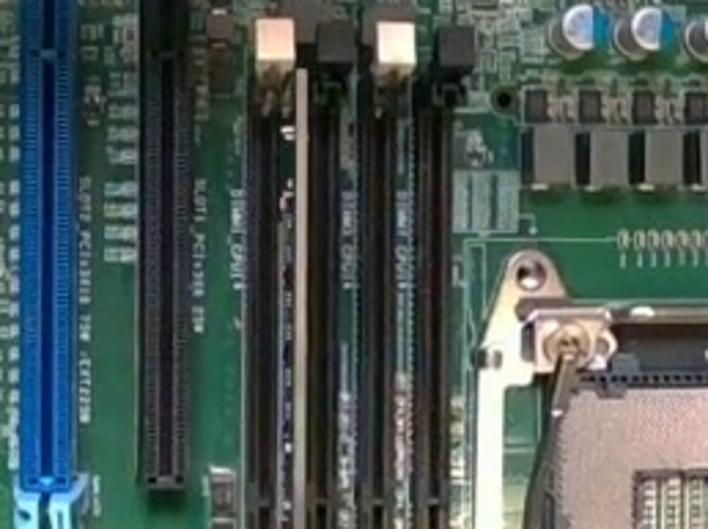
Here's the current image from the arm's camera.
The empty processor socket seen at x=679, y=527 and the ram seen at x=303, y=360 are 7.9 cm apart.
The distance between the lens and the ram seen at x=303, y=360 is 19.4 cm.
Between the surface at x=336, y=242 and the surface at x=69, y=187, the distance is 4.9 cm.
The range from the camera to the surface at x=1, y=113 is 18.7 cm.
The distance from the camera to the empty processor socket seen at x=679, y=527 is 21.2 cm.
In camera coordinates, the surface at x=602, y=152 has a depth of 20.3 cm.
